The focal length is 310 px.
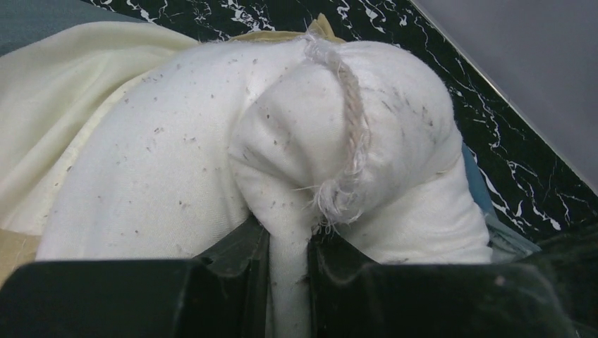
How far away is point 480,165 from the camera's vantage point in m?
0.354

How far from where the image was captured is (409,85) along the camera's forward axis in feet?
0.323

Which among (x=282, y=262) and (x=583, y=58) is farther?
(x=583, y=58)

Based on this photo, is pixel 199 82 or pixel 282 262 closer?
pixel 282 262

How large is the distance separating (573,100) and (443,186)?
419mm

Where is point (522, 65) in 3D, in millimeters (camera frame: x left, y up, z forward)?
(-312, 145, 410)

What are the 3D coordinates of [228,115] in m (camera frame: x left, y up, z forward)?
(0.025, 0.022, 0.120)

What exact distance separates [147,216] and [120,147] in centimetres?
3.4

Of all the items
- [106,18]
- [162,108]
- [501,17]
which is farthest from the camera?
[501,17]

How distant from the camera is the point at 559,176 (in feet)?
1.200

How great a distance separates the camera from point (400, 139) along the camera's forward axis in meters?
0.094

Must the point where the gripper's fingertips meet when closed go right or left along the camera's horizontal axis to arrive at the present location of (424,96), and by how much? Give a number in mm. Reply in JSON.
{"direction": "right", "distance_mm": 45}

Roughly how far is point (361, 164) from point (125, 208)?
0.289 ft

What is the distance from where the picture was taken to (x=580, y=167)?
0.377 meters

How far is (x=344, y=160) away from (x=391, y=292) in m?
0.063

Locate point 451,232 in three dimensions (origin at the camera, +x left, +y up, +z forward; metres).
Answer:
(-0.056, -0.022, 0.107)

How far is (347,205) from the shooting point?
0.304 feet

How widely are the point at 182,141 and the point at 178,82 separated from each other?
1.27 inches

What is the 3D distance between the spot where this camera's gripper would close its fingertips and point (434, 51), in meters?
0.365

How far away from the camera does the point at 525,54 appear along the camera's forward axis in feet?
1.330

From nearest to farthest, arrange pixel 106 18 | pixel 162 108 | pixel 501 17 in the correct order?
pixel 162 108
pixel 106 18
pixel 501 17

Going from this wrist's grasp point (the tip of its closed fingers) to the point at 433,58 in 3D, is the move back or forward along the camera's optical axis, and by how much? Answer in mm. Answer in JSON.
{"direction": "forward", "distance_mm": 248}

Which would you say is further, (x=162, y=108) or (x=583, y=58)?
(x=583, y=58)

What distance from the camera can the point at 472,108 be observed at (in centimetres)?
38.1

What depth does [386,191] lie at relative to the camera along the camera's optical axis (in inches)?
3.85

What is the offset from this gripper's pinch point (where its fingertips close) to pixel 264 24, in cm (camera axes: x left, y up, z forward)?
(3.4, 19.9, 22.3)
